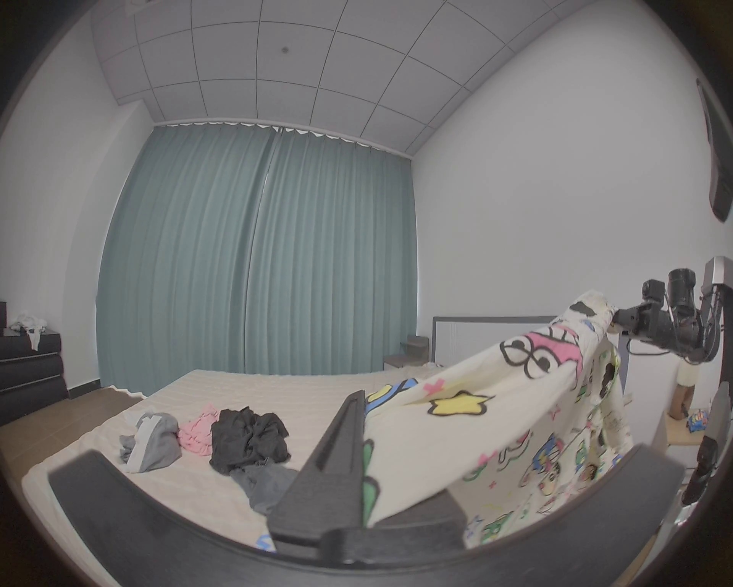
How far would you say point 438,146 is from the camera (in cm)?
178.0

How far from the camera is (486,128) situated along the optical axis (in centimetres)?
116.4

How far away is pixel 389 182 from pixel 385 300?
1393mm

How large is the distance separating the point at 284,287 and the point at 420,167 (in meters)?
2.068

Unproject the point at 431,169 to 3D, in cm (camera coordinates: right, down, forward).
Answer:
(72.9, -137.0, 190.0)

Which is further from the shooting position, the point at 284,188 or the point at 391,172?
the point at 391,172

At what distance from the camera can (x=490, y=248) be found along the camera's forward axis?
1.243 m

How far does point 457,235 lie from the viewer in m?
1.569

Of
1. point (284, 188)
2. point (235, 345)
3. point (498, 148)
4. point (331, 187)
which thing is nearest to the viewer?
point (498, 148)

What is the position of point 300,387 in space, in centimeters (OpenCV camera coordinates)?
(-40.2, 58.1, 112.1)

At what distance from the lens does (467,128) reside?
1364 millimetres

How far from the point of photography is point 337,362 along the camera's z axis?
177.2 centimetres

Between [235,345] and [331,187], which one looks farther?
[331,187]

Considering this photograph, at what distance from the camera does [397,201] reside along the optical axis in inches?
84.89

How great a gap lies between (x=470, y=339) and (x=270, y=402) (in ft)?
4.471

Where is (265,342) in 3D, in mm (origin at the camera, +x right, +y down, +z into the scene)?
(-849, 419, 1543)

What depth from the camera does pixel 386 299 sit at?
6.605 feet

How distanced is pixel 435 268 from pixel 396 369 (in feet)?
3.306

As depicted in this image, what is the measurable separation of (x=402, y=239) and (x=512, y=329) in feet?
4.787

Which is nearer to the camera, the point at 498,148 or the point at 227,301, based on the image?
the point at 498,148

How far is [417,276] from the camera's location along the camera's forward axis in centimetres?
214.2

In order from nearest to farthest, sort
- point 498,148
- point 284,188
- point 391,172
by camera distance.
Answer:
1. point 498,148
2. point 284,188
3. point 391,172

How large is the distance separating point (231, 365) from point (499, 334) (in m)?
2.045
